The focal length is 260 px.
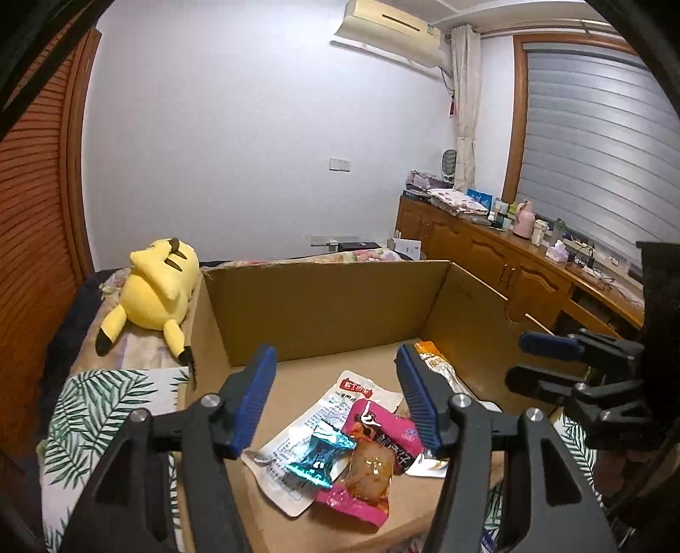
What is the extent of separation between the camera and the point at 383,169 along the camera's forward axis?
6.525 feet

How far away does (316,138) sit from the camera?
5.513ft

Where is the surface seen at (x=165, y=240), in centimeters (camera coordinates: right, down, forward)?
(-59.9, -14.3, 75.6)

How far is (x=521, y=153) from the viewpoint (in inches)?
55.09

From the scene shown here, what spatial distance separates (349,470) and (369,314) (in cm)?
18.5

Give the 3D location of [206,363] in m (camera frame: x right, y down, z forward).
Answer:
(-0.097, 0.060, 0.170)

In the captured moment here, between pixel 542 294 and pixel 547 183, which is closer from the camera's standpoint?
pixel 542 294

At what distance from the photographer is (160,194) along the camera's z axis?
1430 mm

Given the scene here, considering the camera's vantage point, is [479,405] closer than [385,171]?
Yes

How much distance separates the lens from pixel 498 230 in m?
1.433

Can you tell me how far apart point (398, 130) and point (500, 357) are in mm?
2111

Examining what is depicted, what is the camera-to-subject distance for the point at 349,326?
12.39 inches

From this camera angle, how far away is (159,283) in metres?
0.610

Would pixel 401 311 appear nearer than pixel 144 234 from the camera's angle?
Yes

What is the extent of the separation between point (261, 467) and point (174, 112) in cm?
192.9

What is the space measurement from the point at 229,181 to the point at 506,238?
1834 millimetres

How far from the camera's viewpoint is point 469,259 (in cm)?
154.1
